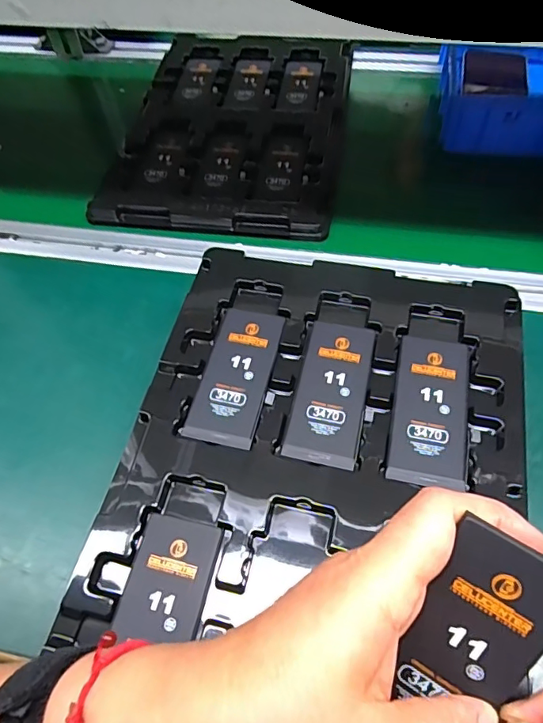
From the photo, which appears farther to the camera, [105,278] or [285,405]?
[105,278]

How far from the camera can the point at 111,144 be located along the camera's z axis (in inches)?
28.36

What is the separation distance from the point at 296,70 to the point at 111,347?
398mm

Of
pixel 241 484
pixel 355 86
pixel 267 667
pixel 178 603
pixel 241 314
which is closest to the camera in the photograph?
pixel 267 667

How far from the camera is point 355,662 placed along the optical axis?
0.148 m

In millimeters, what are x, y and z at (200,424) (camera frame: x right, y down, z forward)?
(-44, 39, 306)

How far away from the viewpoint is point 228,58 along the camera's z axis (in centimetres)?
59.3

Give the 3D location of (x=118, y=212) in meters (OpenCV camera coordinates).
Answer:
(-0.143, -0.139, 0.465)

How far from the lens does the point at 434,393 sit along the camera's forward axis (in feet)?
1.007

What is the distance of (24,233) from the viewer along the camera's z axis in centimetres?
48.2

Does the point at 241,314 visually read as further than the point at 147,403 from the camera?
Yes

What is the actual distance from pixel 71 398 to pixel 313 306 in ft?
0.639

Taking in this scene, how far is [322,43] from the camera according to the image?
1.938ft

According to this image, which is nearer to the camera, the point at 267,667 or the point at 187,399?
the point at 267,667

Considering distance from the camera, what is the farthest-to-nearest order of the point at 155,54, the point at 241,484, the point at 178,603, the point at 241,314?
the point at 155,54 > the point at 241,314 > the point at 241,484 > the point at 178,603

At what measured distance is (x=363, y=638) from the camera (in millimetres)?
151

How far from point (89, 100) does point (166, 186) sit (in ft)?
1.020

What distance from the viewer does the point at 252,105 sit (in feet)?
1.795

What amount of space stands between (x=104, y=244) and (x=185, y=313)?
0.580 feet

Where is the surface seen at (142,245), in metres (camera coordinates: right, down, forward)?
(-0.121, -0.108, 0.465)

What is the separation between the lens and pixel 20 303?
445 millimetres

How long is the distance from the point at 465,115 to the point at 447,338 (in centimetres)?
26.6
